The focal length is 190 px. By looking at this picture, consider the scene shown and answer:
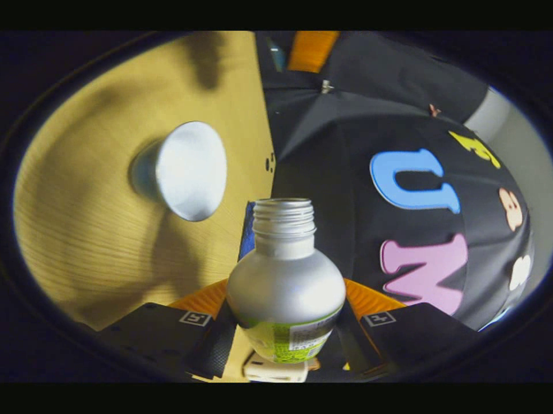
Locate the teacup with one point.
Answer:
(185, 169)

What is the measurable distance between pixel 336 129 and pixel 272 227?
749mm

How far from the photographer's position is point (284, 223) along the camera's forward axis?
88 mm

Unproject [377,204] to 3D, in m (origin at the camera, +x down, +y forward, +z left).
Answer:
(-0.016, 0.577, -0.338)

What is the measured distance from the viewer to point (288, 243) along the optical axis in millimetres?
89

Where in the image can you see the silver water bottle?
(286,287)

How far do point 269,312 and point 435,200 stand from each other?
0.700 metres

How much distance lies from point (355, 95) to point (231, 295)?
0.896 meters

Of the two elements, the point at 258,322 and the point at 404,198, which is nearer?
the point at 258,322

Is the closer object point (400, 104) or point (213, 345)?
point (213, 345)

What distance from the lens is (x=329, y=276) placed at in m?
0.091

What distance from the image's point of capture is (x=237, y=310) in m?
0.086

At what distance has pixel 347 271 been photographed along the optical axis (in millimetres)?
490

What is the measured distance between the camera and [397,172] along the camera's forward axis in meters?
0.615

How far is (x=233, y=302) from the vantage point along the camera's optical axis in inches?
3.48

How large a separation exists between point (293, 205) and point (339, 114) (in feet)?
2.576

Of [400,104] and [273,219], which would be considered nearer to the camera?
[273,219]

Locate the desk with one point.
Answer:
(90, 241)

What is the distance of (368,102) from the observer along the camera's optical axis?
62.4 centimetres

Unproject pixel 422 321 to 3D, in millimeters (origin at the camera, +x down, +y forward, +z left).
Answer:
(60, 53, -71)
